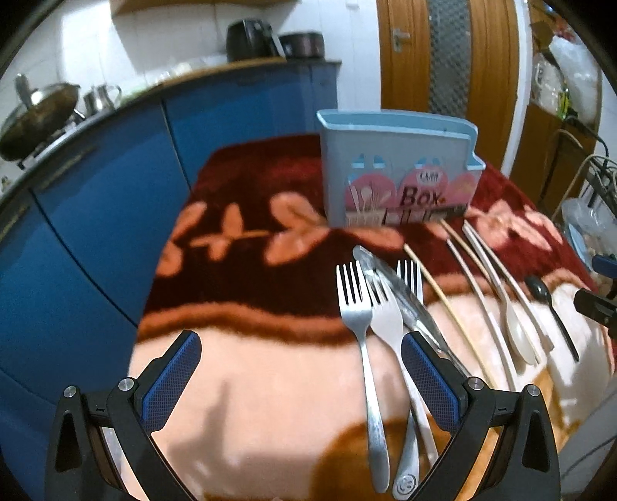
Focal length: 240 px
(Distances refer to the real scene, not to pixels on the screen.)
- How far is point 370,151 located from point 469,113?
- 57.5 inches
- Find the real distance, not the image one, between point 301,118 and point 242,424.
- 48.1 inches
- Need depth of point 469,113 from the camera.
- 37.4 inches
